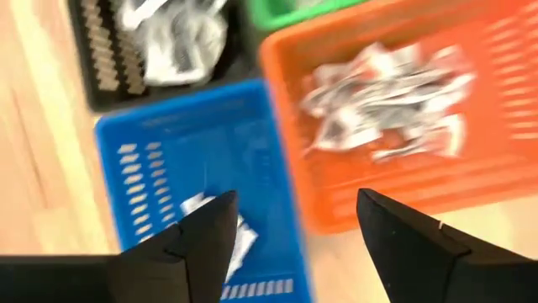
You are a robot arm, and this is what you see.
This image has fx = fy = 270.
Query: Rotate the picture 90 degrees clockwise: which edge, top or bottom, is the orange tray seen at (382,88) now closer to?
Result: bottom
Query: If this photo were mirrored left to right, would the part of the black tray seen at (171,34) end up on the left half?
Result: no
